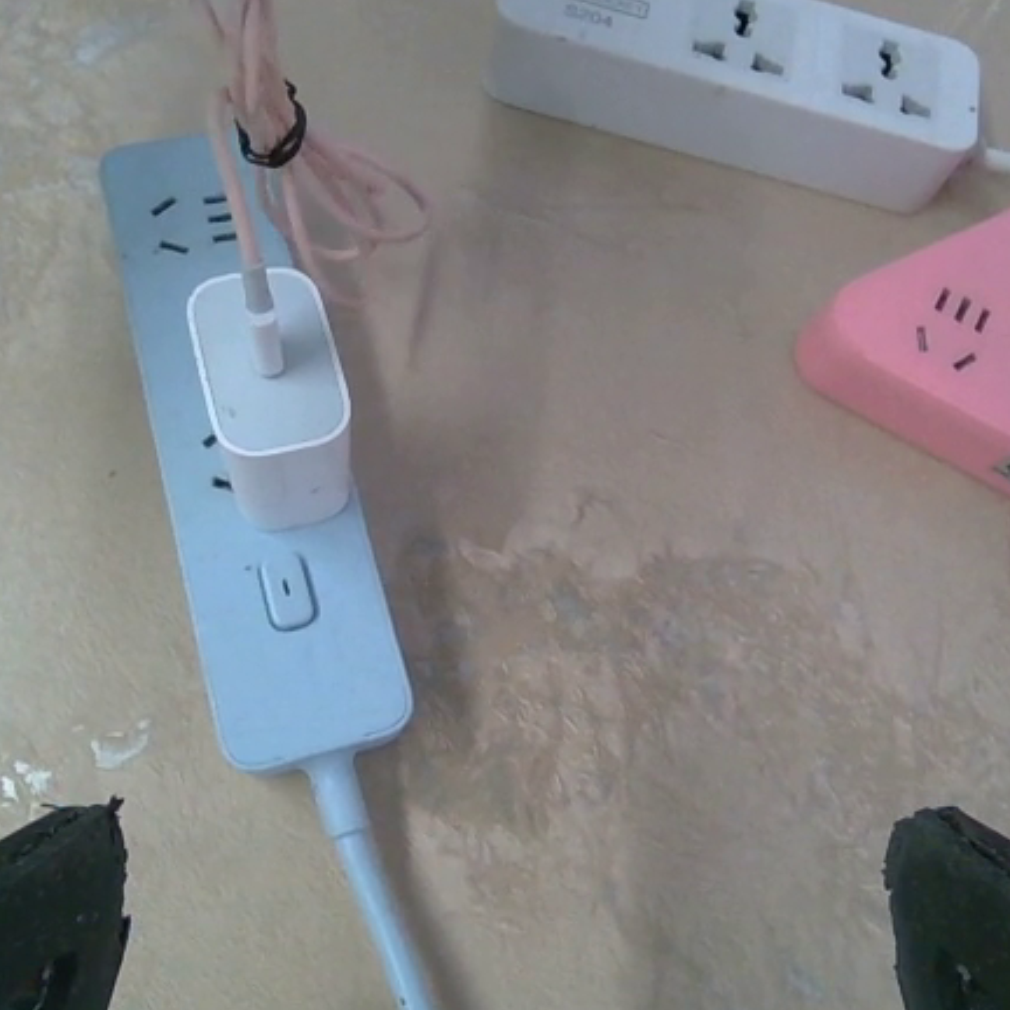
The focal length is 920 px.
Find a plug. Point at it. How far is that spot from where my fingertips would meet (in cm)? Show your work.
Where the fingertips would meet: at (504, 863), depth: about 9.6 cm
Plug: at (281, 422), depth: about 18.1 cm
Forward = object depth - fingertip depth = 18.1 - 9.6 = 8.5 cm
Right of the fingertips: about -4.3 cm
Down from the fingertips: about -5.7 cm
Straight-line distance = sqrt(forward^2 + right^2 + down^2) = sqrt(8.5^2 + (-4.3)^2 + (-5.7)^2) = 11.1 cm
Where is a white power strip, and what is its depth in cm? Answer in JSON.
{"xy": [775, 82], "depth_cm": 28.5}
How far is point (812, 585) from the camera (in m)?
0.26
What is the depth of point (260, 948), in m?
0.21
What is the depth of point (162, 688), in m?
0.23
